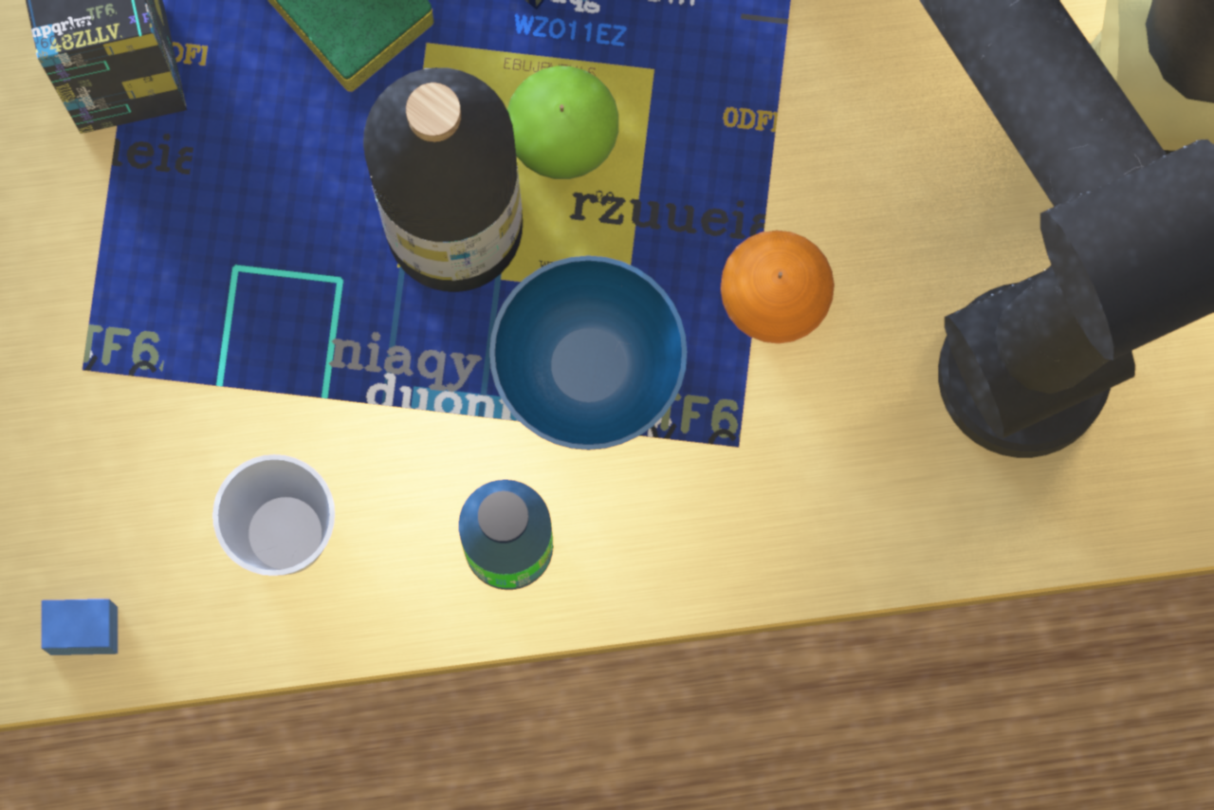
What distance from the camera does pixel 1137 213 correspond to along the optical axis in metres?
1.950

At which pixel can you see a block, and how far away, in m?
(80, 627), 2.437 m

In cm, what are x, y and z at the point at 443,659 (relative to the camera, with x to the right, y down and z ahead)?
(-10.3, 16.0, 247.7)

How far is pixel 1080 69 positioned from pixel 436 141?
15.44 inches

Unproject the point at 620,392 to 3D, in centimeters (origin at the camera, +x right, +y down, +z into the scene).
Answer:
(0.9, -0.8, 249.9)

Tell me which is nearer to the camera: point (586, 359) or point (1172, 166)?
point (1172, 166)

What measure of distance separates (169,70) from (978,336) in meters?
0.523

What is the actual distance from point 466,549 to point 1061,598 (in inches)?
35.72

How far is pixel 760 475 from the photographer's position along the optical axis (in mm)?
2496

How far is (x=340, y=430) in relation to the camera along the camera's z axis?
250.1cm

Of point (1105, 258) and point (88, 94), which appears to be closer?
point (1105, 258)

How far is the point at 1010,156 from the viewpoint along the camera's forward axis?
8.300 ft

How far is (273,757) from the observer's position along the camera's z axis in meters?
3.154

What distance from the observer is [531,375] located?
2497 millimetres

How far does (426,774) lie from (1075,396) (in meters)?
0.924

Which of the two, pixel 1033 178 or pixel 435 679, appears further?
pixel 435 679

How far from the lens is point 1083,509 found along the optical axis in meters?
2.492

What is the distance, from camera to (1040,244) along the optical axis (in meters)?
2.520
